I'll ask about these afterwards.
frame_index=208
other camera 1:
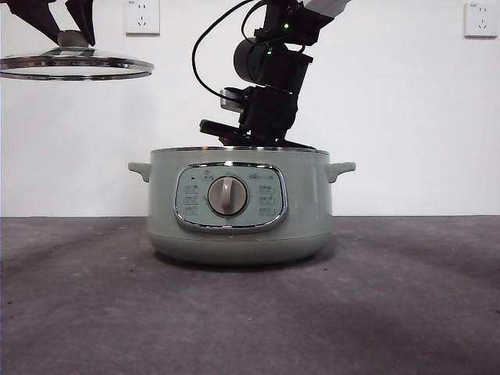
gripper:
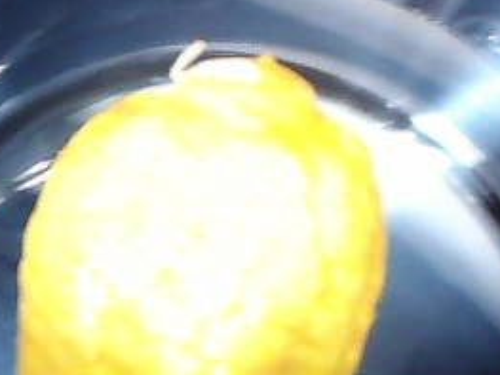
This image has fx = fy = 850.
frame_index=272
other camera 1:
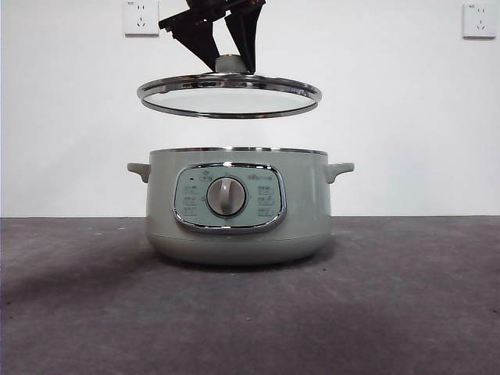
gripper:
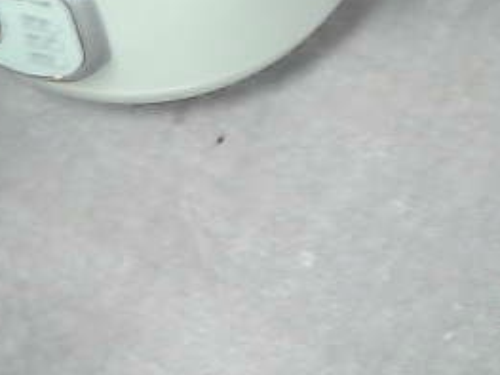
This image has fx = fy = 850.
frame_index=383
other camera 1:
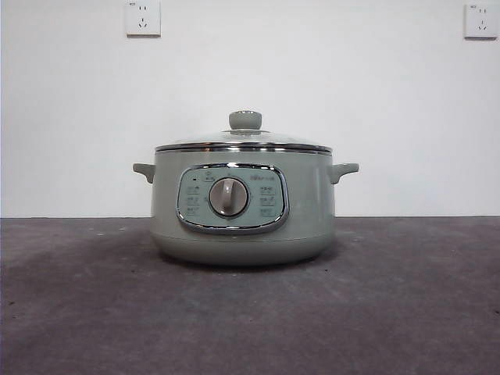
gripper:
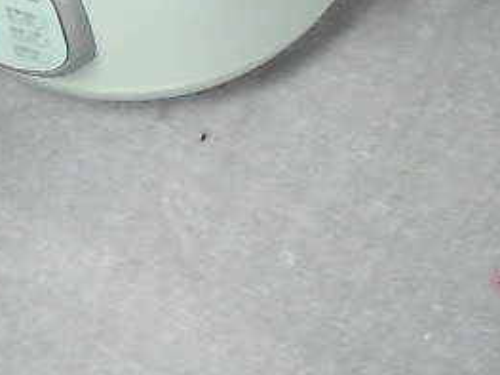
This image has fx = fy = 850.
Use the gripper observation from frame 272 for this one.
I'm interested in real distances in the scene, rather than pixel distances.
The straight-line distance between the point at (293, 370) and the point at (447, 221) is 10.5 centimeters.
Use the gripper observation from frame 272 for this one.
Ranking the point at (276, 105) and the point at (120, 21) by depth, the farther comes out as the point at (276, 105).
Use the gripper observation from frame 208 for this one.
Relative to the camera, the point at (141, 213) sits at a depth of 8.2 centimeters.
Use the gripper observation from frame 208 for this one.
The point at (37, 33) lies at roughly 15.6 centimeters from the camera.
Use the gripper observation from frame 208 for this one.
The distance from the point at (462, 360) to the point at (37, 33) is 10.2 centimeters.
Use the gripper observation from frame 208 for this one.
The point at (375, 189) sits 9.3 centimeters from the camera.
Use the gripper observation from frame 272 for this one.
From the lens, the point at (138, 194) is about 42.6 centimeters away.
